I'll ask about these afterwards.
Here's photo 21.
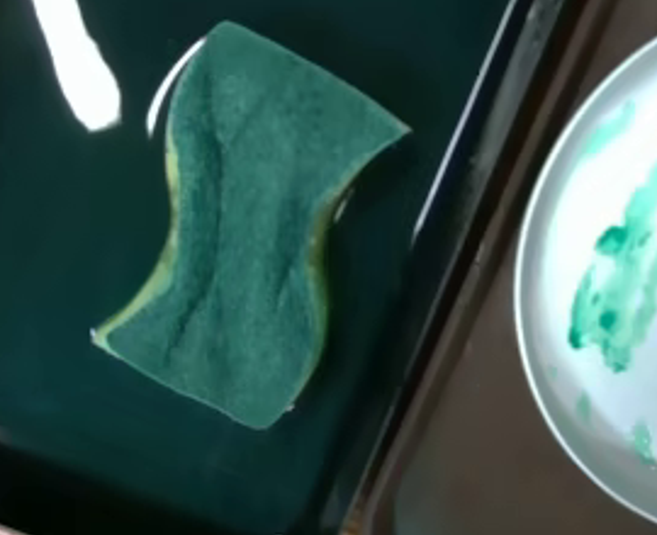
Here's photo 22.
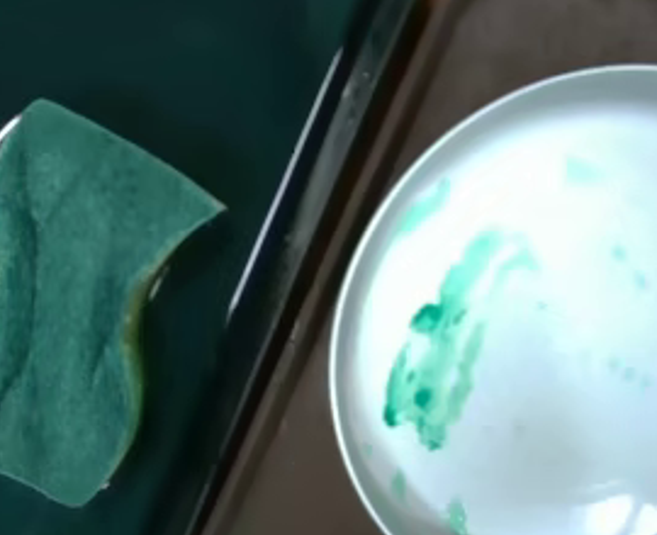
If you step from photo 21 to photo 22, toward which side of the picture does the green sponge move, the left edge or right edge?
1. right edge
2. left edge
2.
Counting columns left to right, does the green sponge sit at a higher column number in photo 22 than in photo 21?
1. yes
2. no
2.
